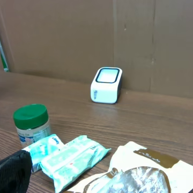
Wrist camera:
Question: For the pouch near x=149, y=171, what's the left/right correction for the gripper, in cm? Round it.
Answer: right 5 cm

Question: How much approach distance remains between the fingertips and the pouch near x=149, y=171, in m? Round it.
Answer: 0.13 m

